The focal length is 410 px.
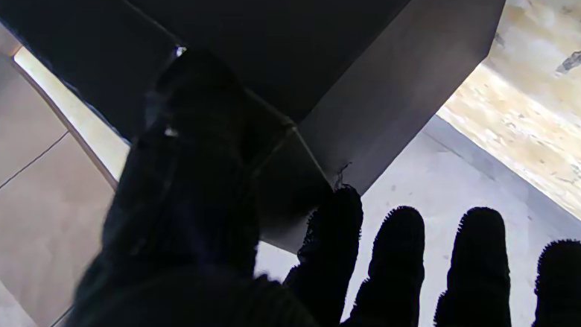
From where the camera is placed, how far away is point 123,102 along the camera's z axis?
0.420 feet

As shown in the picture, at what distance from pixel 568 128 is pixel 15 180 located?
681 mm

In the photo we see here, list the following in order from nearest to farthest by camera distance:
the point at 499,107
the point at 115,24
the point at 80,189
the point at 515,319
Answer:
the point at 115,24 < the point at 499,107 < the point at 515,319 < the point at 80,189

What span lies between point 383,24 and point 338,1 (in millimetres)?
15

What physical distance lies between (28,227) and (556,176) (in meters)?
0.626

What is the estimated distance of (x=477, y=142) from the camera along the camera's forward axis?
0.408m

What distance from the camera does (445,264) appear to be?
16.81 inches

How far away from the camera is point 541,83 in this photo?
0.228m

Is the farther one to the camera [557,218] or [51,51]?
[557,218]

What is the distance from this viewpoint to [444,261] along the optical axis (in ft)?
1.404

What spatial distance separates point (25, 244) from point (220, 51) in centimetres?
56.5

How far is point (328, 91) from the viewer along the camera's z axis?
0.368 ft

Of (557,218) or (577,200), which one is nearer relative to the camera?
(577,200)

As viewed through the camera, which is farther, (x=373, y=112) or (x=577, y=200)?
(x=577, y=200)

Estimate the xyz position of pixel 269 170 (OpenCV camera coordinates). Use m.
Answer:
(-0.005, 0.002, 0.113)

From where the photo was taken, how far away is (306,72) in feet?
0.373

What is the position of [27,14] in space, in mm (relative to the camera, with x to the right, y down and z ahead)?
(-90, -52, 148)

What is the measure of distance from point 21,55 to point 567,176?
0.808 m

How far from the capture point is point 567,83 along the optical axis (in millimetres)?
208

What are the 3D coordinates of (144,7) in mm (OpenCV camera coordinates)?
(-46, -51, 134)

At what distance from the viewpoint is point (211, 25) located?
12.6 cm

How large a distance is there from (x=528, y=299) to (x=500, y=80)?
0.263 meters

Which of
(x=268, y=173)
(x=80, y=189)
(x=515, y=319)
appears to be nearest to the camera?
(x=268, y=173)
